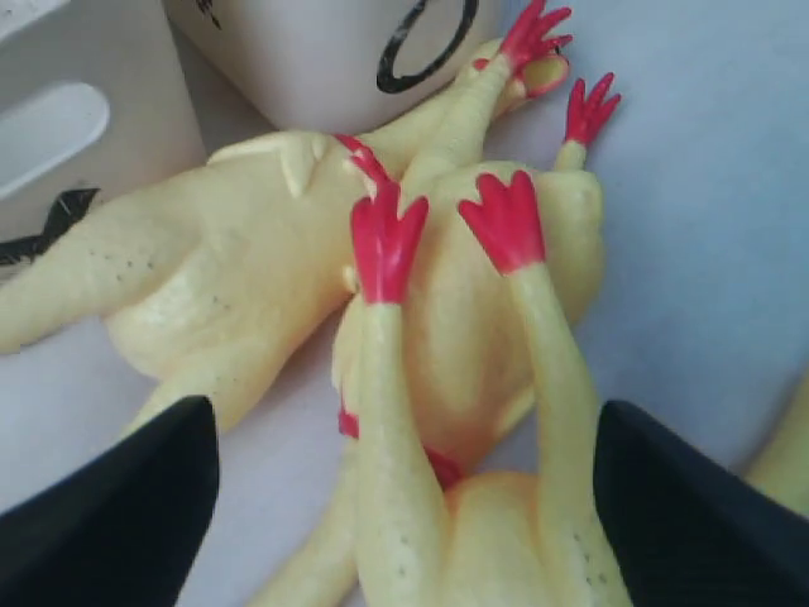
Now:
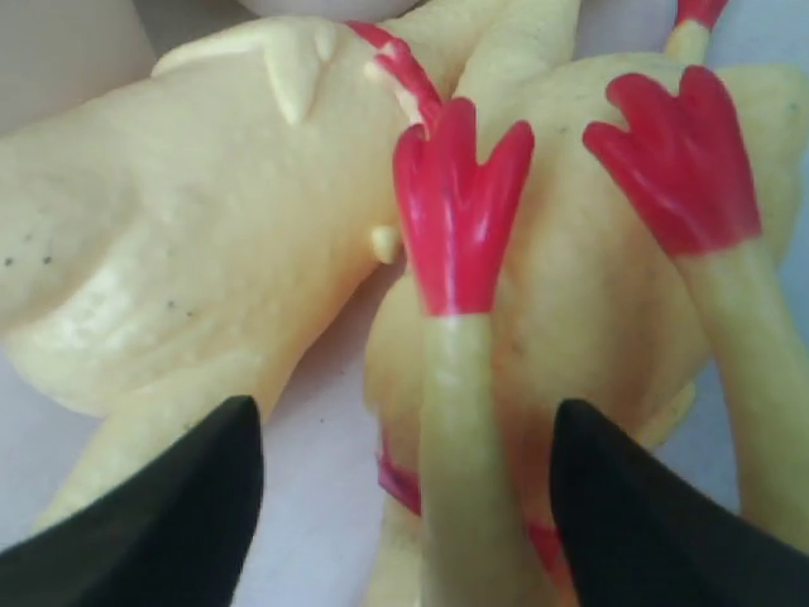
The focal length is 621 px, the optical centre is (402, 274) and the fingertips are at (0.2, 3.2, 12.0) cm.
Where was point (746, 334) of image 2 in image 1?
[535, 313]
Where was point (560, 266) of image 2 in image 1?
[449, 283]
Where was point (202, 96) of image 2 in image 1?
[241, 177]
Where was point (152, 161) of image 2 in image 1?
[210, 213]
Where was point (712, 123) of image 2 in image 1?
[523, 201]
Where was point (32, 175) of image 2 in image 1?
[145, 216]
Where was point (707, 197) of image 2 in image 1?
[516, 239]
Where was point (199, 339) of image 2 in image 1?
[230, 325]
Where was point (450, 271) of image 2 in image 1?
[379, 278]
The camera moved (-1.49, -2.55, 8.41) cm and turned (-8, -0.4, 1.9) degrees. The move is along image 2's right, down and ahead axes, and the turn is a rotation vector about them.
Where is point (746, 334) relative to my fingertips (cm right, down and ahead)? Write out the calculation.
Same point in image 1: (535, 313)
Lens distortion: small
Corrected for the turn = (535, 313) rotated by (8, 0.4, -1.9) degrees = (540, 222)
Disparity in x = 540 - 746 = -206 px
Pixels from centre = 540 - 402 = 138 px
Depth = (focal length × move right - pixels from centre × move ahead) / disparity = (621 × (-1.49) - 138 × 8.41) / (-206) = (-925.29 - 1160.58) / (-206) = -2085.87 / (-206) = 10.1 cm
Right of the camera = (x - centre x) × depth / focal length = (746 - 402) × 10.1 / 621 = 5.6 cm
Down from the camera = (y - centre y) × depth / focal length = (334 - 274) × 10.1 / 621 = 1.0 cm
From the fingertips = (right, down, depth) - fingertips = (5.6, 1.0, 10.1) - (0.2, 3.2, 12.0) = (5.4, -2.2, -1.9) cm
If I closed now, would that point be between the fingertips? no
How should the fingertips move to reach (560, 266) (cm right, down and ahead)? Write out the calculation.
Same point in image 1: (449, 283)
Lens distortion: small
Corrected for the turn = (449, 283) rotated by (8, 0.4, -1.9) degrees = (453, 194)
Disparity in x = 453 - 560 = -107 px
Pixels from centre = 453 - 402 = 51 px
Depth = (focal length × move right - pixels from centre × move ahead) / disparity = (621 × (-1.49) - 51 × 8.41) / (-107) = (-925.29 - 428.91) / (-107) = -1354.2 / (-107) = 12.7 cm
Right of the camera = (x - centre x) × depth / focal length = (560 - 402) × 12.7 / 621 = 3.2 cm
Down from the camera = (y - centre y) × depth / focal length = (266 - 274) × 12.7 / 621 = -0.2 cm
From the fingertips = (right, down, depth) - fingertips = (3.2, -0.2, 12.7) - (0.2, 3.2, 12.0) = (3.0, -3.4, 0.7) cm
If I closed now, would that point be between the fingertips? no
